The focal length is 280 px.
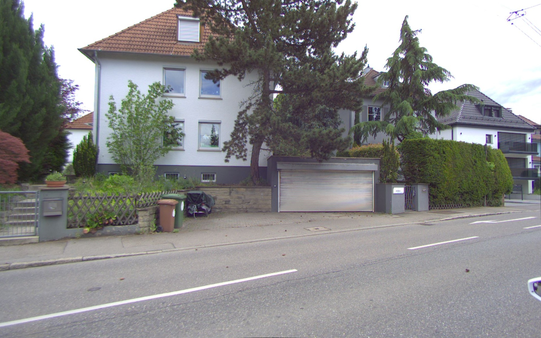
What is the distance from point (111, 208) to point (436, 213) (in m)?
12.8

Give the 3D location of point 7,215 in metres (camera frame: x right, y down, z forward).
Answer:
(-7.68, 1.23, 8.04)

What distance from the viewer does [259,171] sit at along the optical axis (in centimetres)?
1507

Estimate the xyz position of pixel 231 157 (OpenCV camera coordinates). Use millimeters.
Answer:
(-2223, -704, 14894)

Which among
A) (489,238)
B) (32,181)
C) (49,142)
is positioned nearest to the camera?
(489,238)

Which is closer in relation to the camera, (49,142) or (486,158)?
(49,142)

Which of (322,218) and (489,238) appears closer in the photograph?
(489,238)

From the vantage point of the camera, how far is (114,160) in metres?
14.1

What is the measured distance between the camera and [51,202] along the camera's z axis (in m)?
6.80

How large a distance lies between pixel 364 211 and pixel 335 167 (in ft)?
8.00

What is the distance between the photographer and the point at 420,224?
31.8ft

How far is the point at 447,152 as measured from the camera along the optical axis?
1501 cm

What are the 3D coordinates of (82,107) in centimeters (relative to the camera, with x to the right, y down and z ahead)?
(-982, -314, 1432)

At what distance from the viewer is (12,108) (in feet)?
30.1

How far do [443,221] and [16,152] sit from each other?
47.6 feet

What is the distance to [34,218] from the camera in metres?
8.06

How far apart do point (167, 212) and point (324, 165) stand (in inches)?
303

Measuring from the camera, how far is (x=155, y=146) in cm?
1429

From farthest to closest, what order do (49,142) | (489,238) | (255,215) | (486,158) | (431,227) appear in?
(486,158)
(49,142)
(255,215)
(431,227)
(489,238)

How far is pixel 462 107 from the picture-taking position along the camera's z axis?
30114mm

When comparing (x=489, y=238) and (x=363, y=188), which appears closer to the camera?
(x=489, y=238)

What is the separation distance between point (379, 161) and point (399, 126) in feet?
9.90

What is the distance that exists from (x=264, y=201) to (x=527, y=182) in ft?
113
